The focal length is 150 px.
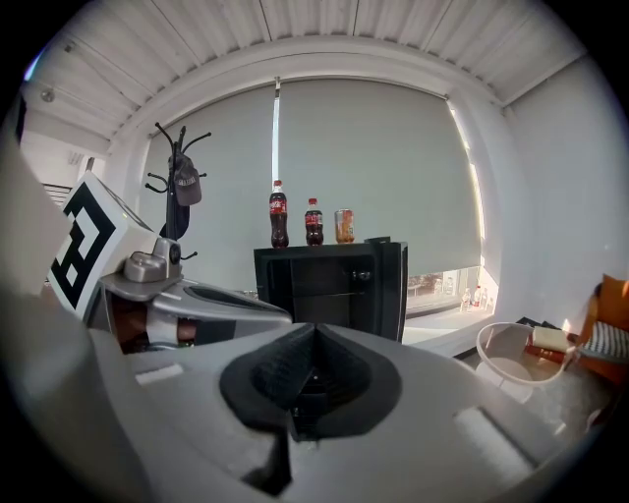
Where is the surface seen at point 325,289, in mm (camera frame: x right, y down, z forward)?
(51, 198, 736)

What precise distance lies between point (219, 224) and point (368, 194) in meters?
1.091

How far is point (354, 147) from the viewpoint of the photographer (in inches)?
36.47

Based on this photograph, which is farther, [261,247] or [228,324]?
[261,247]

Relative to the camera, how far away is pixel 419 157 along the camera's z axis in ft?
2.962

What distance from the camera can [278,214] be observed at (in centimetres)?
49.0

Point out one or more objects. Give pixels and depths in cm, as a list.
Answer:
- fridge (329, 286): 73.5 cm

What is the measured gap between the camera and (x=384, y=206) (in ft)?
3.091

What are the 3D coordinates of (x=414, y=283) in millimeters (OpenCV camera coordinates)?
(959, 323, 1270)

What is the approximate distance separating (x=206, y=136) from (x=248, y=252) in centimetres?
77.2

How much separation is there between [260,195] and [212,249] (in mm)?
546

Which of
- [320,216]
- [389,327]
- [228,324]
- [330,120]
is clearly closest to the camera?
[228,324]

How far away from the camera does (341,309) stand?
2.430 feet

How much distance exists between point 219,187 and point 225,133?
1.694 feet

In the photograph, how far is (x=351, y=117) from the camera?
90.9 cm

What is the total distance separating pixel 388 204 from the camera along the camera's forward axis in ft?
3.084

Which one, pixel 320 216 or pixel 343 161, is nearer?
pixel 320 216

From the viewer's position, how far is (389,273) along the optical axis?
368 mm
